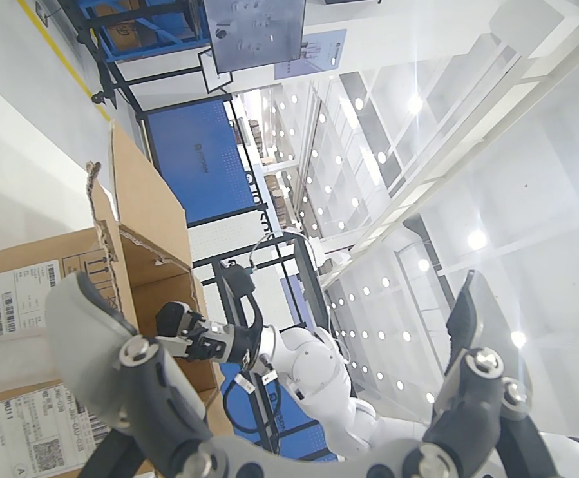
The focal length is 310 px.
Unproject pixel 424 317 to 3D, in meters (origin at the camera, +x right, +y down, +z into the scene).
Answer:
(2.662, 1.557, 5.806)

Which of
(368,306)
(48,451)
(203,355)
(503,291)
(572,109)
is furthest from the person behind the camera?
(368,306)

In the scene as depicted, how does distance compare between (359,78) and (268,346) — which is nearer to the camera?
(268,346)

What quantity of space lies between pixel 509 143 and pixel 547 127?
22.87 inches

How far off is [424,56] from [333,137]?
2112 mm

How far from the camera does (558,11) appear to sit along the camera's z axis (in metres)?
3.245

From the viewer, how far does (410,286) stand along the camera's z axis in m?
6.003

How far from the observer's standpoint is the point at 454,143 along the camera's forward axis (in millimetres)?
4901

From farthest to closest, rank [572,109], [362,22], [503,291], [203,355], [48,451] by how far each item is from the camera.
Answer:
1. [503,291]
2. [572,109]
3. [362,22]
4. [203,355]
5. [48,451]

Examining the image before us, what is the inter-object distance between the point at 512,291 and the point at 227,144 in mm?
5296

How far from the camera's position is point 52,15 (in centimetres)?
229.9

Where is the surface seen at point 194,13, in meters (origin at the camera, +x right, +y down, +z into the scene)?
(-0.730, -1.736, 2.489)

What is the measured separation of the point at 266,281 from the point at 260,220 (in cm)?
68.9

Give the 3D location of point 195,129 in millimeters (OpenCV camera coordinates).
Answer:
(-1127, -1317, 3888)

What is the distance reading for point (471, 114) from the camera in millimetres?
4589

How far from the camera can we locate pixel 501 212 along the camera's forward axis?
5.080 meters

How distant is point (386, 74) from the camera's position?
199.04 inches

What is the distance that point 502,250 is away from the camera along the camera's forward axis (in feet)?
16.647

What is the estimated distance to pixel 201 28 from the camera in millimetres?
2727

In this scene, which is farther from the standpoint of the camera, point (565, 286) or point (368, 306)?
point (368, 306)

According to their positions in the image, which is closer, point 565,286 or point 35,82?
point 35,82

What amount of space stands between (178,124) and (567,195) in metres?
5.646

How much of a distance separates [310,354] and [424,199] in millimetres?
6128
